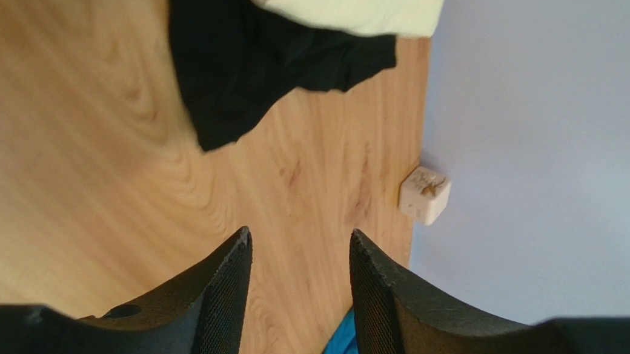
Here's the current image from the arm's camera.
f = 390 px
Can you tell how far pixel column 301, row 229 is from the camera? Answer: 41.2 centimetres.
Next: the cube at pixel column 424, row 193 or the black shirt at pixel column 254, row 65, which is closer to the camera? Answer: The black shirt.
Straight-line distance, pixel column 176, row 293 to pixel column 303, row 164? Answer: 28.0 centimetres.
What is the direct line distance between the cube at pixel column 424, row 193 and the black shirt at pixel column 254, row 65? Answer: 38.8 centimetres.
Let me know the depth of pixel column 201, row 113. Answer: 22.5 centimetres.
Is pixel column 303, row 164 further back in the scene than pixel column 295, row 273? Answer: No.
